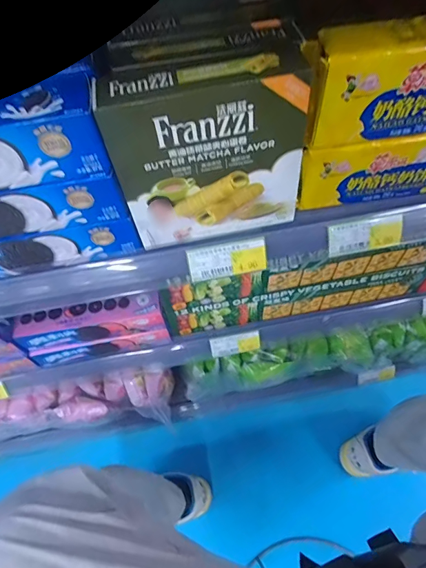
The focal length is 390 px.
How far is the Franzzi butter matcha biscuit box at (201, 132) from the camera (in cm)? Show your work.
Opposite edges: (95, 119), (309, 80)
Real size ≈ 19.0 cm
Size in the image = √((309 - 95)² + (119 - 80)²) = 218 px
Distance from the camera = focal length · real size / size in the image = 390 · 19.0 / 218 = 34.0 cm
